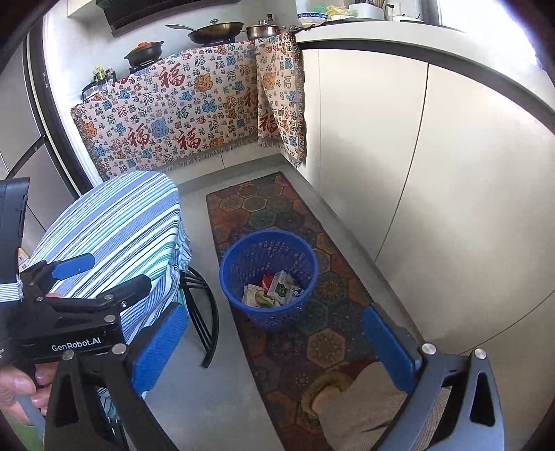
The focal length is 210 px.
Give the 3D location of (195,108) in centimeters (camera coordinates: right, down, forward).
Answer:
(-37.6, -62.2, 82.8)

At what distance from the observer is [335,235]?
89.1 centimetres

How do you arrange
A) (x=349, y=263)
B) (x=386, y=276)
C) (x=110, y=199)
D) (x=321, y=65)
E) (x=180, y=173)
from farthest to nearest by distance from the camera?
1. (x=180, y=173)
2. (x=349, y=263)
3. (x=386, y=276)
4. (x=321, y=65)
5. (x=110, y=199)

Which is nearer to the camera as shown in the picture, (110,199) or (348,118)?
(110,199)

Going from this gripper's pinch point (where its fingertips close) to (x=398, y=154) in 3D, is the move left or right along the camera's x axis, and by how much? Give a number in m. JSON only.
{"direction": "right", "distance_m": 0.305}

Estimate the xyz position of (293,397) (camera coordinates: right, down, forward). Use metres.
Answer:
(0.061, 0.485, 0.518)

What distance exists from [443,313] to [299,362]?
1.502 ft

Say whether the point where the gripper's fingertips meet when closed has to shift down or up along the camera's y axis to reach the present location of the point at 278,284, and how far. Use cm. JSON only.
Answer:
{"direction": "down", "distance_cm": 11.2}

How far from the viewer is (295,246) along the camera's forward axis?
25.38 inches

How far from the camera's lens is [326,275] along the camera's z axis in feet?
2.54

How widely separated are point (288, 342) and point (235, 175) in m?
0.95

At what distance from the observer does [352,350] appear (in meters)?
0.59

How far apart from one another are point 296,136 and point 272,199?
354mm

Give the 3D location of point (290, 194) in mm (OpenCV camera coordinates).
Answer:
(87, -229, 1085)

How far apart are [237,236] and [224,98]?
678 millimetres

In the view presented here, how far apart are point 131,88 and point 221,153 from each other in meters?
0.61

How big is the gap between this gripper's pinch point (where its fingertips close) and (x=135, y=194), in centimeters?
45.4

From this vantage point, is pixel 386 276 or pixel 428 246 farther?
pixel 386 276

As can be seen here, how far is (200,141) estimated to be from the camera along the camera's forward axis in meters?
0.96

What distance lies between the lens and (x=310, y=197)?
3.491ft

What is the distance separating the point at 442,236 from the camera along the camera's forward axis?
385 mm

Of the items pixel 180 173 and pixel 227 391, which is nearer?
pixel 227 391

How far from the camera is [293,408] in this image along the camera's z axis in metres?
0.50

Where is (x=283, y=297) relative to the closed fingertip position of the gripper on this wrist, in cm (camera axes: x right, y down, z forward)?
(3.0, 15.3, 54.5)

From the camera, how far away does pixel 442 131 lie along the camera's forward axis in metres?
0.28

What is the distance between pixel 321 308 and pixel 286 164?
91.7 cm

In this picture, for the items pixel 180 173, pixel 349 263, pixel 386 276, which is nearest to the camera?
pixel 386 276
